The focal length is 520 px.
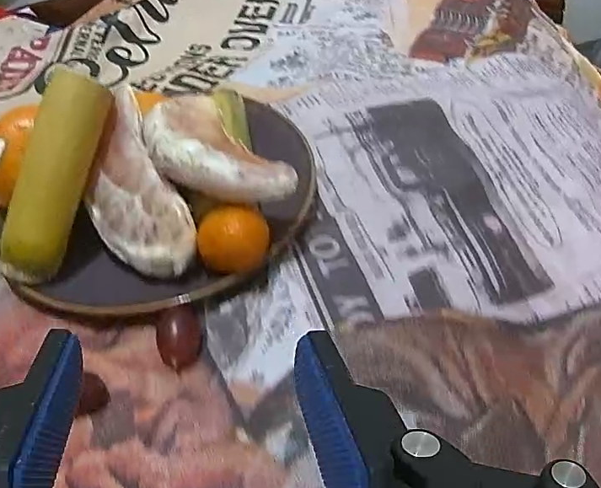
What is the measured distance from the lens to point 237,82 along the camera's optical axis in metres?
0.414

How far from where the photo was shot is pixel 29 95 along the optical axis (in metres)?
0.390

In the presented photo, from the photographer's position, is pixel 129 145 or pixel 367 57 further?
pixel 367 57

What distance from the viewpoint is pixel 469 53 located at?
437 millimetres

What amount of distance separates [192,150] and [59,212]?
75 mm

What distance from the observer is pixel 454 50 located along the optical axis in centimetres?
43.9

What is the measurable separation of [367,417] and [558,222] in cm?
25.5

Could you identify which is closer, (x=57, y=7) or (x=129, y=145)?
(x=129, y=145)

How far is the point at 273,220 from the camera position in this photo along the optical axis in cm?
26.5

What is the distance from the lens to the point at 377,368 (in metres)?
0.215

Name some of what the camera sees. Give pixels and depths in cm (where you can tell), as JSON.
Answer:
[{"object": "plate", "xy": [287, 152]}, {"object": "cloth", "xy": [495, 182], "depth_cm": 31.1}]

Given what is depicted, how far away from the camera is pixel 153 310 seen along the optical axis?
0.226m

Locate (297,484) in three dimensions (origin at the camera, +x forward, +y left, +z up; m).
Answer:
(0.180, -0.003, -0.089)

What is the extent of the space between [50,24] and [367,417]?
1.126m

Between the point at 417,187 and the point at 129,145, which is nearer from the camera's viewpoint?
the point at 129,145

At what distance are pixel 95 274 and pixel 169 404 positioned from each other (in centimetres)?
9.0

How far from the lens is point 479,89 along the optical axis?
381 millimetres

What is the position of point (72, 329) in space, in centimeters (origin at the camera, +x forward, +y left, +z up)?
(23.0, 10.7, -4.2)
